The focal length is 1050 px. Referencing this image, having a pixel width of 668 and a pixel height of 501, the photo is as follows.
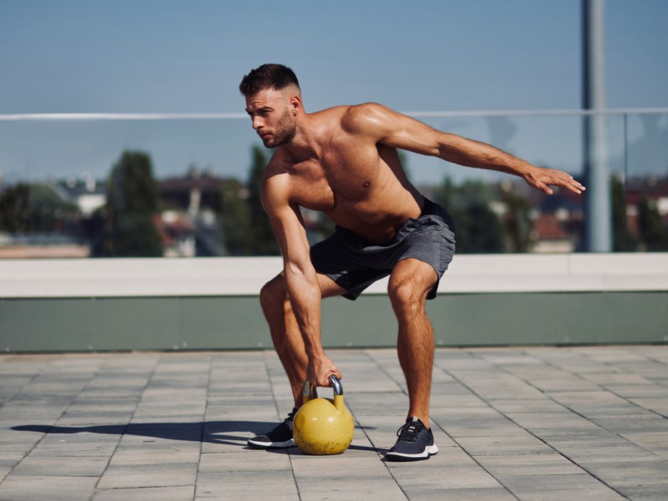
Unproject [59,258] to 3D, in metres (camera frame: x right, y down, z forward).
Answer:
(-2.26, 0.07, 8.68)

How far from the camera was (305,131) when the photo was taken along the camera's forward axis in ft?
15.4

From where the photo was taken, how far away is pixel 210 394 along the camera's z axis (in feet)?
21.3

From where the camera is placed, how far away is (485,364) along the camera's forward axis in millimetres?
7702

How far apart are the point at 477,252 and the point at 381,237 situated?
409 centimetres

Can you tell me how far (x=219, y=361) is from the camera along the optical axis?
804 centimetres

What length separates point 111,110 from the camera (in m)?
9.30

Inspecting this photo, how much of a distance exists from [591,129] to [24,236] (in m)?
4.83

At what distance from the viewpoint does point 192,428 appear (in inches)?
209

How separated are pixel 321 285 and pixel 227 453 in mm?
902

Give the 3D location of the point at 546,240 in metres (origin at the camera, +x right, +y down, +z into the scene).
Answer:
(1.80, -0.09, 8.91)

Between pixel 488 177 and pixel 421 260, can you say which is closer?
pixel 421 260

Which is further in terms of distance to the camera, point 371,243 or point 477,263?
point 477,263

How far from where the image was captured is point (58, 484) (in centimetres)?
407

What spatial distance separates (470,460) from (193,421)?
1.71m

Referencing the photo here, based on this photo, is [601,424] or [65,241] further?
[65,241]

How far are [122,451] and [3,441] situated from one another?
2.19 feet

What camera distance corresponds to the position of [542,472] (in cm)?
415

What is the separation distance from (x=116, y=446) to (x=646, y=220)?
5.62m

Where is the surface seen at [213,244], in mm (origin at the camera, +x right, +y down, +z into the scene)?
(-1003, -49, 8805)

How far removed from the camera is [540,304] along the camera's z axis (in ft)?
28.2
